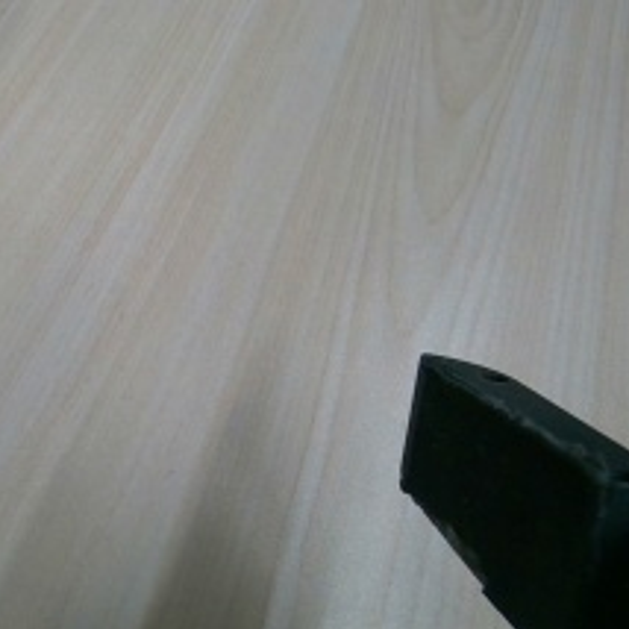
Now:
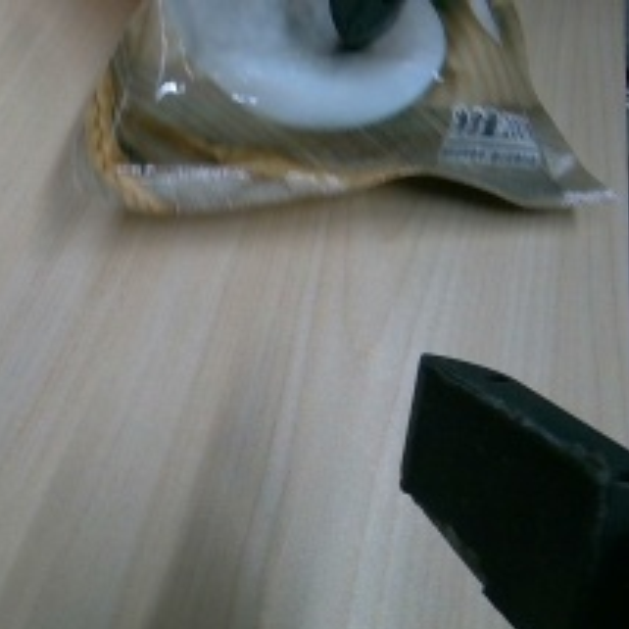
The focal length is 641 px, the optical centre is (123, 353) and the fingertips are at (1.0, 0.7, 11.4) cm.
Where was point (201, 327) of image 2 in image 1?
[246, 302]
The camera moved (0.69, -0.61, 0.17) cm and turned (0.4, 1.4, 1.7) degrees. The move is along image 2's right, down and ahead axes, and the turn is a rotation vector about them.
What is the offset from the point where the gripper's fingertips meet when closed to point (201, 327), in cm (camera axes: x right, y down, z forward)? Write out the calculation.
Same point in image 1: (246, 302)
Lens distortion: small
Without the rotation = (246, 302) rotated by (-0.4, -1.4, -1.7) degrees = (228, 303)
Shift in x = 228 − 201 = 27 px
Pixels from centre = 228 − 123 = 105 px
Depth = (focal length × move right − pixels from centre × move ahead) / shift = (641 × 0.69 − 105 × 0.17) / 27 = (442.29 − 17.85) / 27 = 424.44 / 27 = 15.7 cm
Right of the camera = (x − centre x) × depth / focal length = (201 − 123) × 15.7 / 641 = 1.9 cm
Down from the camera = (y − centre y) × depth / focal length = (327 − 353) × 15.7 / 641 = -0.6 cm
Offset = (right, down, depth) − fingertips = (1.9, -0.6, 15.7) − (1.0, 0.7, 11.4) = (0.9, -1.3, 4.3) cm
Between the fingers? no
